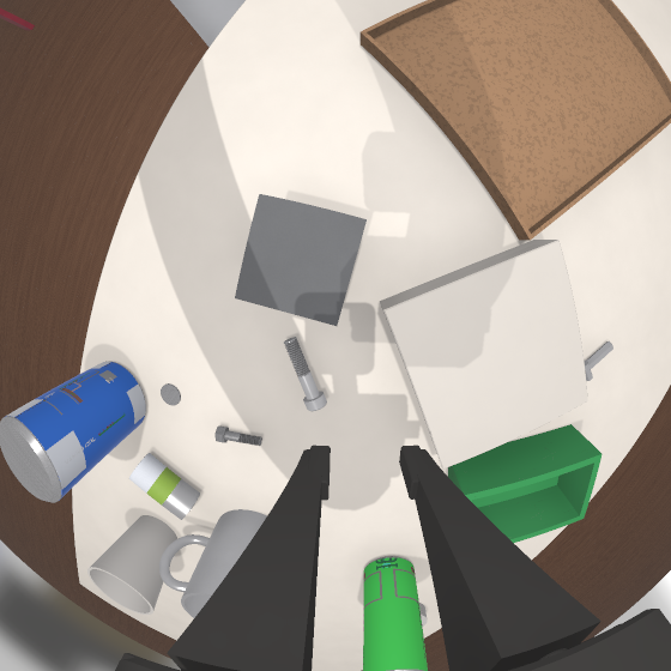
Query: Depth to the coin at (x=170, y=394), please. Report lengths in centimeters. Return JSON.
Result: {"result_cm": 24.9}
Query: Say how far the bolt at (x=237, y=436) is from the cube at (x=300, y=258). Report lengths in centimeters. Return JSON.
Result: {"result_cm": 15.5}
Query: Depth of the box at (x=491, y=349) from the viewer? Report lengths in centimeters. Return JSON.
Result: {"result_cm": 19.1}
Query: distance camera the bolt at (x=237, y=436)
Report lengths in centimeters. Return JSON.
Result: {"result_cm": 24.6}
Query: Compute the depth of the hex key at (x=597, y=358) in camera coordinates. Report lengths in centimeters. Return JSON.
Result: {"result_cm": 21.5}
